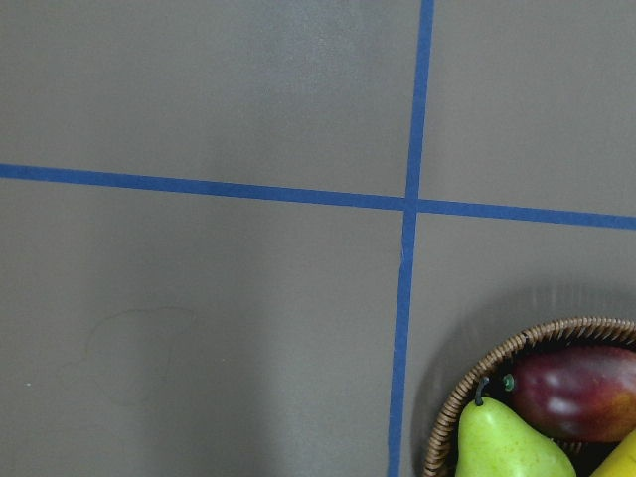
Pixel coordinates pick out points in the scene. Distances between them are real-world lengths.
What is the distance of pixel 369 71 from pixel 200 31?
0.129 metres

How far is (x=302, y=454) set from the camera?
1.110ft

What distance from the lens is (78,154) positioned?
0.342 m

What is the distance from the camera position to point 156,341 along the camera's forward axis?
0.340 metres

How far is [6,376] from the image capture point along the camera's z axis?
1.118 ft

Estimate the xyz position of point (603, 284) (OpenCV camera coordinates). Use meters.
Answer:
(0.210, 0.035, 0.336)

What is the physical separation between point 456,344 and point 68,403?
11.48 inches

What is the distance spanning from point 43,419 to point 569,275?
0.405m

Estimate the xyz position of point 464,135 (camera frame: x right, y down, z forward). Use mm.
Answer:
(108, -75, 338)

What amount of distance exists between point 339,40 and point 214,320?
228 millimetres

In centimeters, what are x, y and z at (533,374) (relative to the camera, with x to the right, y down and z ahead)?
(14.0, 8.9, 29.8)

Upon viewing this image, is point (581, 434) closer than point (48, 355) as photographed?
Yes

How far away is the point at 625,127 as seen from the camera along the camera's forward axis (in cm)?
33.7

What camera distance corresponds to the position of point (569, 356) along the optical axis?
0.293 meters

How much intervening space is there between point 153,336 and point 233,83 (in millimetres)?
197

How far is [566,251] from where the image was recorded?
337 mm

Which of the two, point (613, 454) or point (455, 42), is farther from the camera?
point (455, 42)

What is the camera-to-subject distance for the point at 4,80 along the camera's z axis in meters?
0.342

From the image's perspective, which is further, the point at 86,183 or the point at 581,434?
the point at 86,183

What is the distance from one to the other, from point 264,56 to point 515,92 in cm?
18.7

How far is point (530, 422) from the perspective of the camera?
29.7cm
